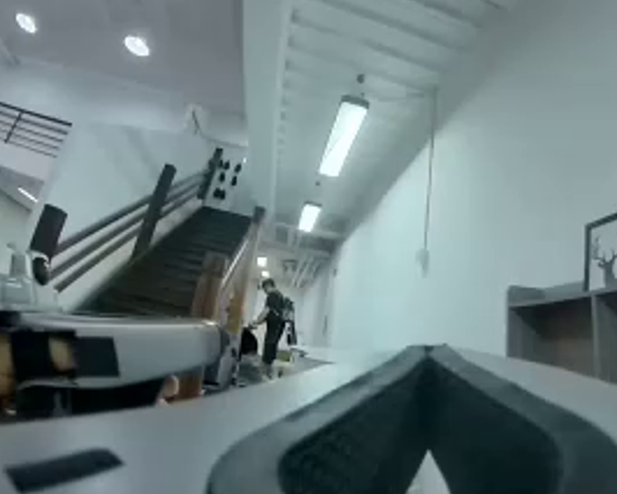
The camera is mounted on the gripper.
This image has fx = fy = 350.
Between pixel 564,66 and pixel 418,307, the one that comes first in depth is pixel 564,66.
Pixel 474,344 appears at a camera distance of 1.23 metres.
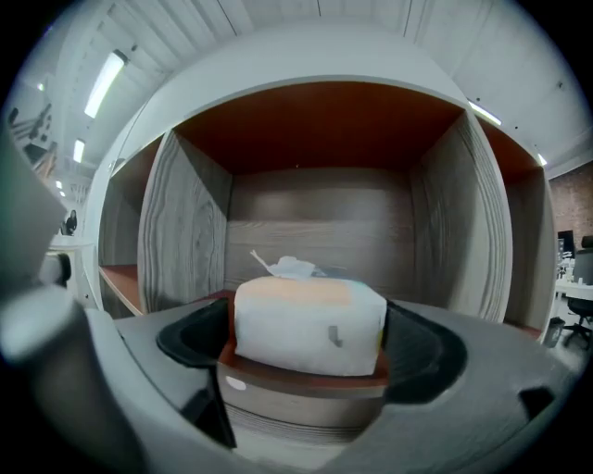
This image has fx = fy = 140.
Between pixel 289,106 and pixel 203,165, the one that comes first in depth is pixel 289,106.
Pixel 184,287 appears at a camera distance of 0.14 metres.
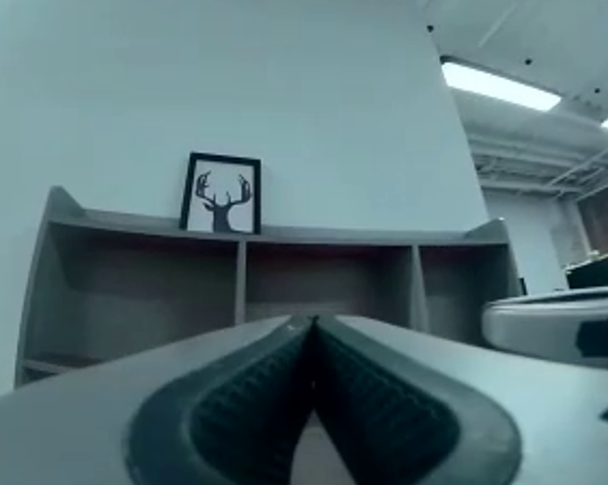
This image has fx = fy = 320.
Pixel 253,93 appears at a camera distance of 0.73 metres.
